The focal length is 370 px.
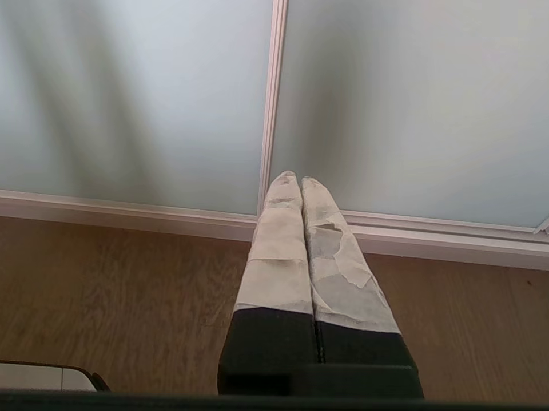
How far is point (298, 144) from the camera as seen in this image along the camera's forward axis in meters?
0.685

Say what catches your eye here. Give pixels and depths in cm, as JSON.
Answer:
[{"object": "thin vertical frame strip", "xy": [270, 103], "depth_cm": 61.6}]

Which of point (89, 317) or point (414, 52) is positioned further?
point (89, 317)

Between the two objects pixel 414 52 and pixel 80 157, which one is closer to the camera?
pixel 414 52

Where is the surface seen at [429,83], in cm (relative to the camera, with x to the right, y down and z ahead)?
(23.4, -18.5, 56.3)

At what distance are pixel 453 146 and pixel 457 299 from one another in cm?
38.0

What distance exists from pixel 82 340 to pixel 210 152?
446 millimetres

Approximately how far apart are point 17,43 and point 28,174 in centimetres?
33.1

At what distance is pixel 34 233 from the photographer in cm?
83.4

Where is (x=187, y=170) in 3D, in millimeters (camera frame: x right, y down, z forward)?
(-174, -70, 731)

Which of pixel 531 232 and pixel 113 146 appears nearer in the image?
pixel 113 146

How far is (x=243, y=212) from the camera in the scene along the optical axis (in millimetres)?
834

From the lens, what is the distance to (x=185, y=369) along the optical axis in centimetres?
69.1

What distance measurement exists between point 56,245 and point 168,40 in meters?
0.565

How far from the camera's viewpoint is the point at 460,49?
1.687 ft

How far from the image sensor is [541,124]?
602 millimetres

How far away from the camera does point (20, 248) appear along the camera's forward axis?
0.809m

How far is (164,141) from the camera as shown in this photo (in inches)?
26.41
